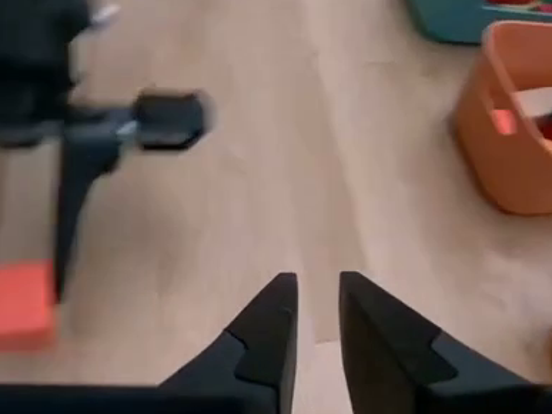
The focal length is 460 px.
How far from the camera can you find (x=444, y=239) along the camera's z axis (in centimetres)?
34.0

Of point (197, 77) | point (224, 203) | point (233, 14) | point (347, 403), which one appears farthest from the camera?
point (233, 14)

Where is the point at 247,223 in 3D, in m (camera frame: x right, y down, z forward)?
(-0.019, 0.011, 0.313)

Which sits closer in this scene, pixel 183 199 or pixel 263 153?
pixel 183 199

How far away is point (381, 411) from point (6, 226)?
273 mm

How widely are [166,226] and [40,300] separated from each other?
111 mm

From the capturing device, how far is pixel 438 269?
0.325 meters

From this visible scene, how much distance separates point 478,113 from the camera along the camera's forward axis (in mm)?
359

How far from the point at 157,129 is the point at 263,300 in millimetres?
153

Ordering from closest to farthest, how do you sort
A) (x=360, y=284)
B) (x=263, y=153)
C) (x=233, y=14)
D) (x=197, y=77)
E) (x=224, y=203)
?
(x=360, y=284), (x=224, y=203), (x=263, y=153), (x=197, y=77), (x=233, y=14)

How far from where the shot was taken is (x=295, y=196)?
0.333 meters

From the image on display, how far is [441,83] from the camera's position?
43.0cm

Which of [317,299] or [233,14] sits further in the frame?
[233,14]

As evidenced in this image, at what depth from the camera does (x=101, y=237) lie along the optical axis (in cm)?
28.7

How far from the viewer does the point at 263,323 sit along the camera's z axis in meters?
0.078

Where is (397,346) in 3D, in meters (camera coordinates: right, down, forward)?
(0.018, 0.021, 0.069)

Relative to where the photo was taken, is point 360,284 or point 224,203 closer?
point 360,284

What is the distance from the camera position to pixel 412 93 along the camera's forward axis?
415mm

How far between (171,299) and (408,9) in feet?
1.276

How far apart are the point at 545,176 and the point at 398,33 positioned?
220mm

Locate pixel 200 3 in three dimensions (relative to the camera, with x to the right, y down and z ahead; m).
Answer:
(-0.069, -0.185, 0.420)

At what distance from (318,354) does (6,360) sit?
0.564 ft

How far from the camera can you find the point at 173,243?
0.294 meters
